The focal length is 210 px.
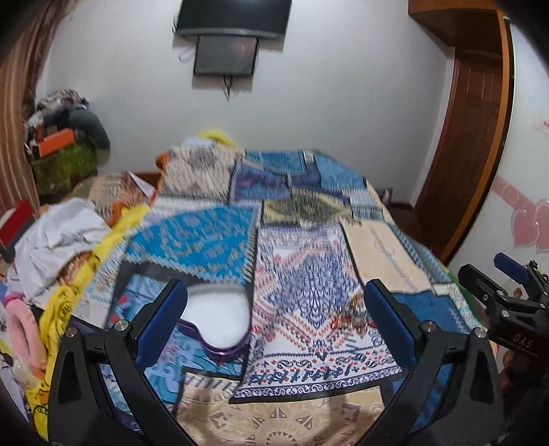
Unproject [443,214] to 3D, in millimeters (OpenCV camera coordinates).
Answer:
(1557, -64, 1495)

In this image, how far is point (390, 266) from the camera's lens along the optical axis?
0.336m

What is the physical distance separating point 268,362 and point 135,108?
5.467ft

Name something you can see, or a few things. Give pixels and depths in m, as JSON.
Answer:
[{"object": "heart-shaped box", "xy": [220, 321], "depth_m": 0.219}]

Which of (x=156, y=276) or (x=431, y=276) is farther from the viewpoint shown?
(x=431, y=276)

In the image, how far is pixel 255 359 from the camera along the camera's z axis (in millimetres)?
184

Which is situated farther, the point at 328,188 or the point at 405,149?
the point at 405,149

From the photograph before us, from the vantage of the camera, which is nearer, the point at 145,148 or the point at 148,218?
the point at 148,218

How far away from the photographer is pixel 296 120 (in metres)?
1.416

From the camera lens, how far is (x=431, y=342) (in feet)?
0.168

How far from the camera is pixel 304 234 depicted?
406mm

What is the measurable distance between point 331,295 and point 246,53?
1.411m

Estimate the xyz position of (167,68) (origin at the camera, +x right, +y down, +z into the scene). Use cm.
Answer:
(-73.3, -103.7, 101.0)

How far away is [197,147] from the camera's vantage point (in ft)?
2.113

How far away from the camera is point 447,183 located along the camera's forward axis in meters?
1.454

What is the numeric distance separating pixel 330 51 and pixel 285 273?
1577 millimetres

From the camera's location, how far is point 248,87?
1220 mm

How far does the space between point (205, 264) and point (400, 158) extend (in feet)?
6.708
